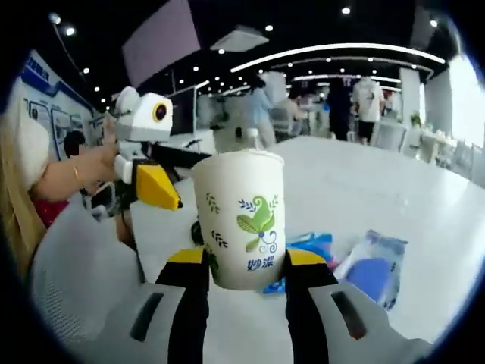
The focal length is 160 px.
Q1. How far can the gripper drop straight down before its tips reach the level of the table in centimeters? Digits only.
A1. 13.5

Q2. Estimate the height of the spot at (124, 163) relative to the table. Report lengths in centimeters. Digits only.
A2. 21.5

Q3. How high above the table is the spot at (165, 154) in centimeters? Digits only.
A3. 20.1

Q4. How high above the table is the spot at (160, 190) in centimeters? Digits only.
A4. 19.4

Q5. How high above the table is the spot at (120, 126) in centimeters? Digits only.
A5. 25.6

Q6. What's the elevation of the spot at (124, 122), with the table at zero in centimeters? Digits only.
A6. 25.9

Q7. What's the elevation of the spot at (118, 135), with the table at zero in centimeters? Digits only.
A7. 24.5

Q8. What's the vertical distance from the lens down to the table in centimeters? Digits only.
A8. 24.0

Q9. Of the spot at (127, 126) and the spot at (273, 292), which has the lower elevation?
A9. spot at (273, 292)

